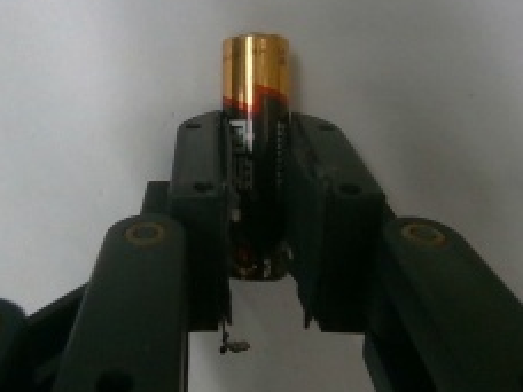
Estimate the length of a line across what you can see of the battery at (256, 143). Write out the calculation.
Actual span: about 4.2 cm
Endpoints: (256, 35), (256, 278)
Span in pixels = 278 - 35 = 243 px
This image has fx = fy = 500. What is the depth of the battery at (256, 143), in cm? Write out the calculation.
Distance from the camera = focal length * actual span / span in pixels = 500 * 4.2 / 243 = 8.6 cm
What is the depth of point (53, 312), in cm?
6.5
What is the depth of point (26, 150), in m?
0.112
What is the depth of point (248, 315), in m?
0.112
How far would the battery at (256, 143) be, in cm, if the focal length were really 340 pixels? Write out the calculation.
Distance from the camera = focal length * actual span / span in pixels = 340 * 4.2 / 243 = 5.9 cm
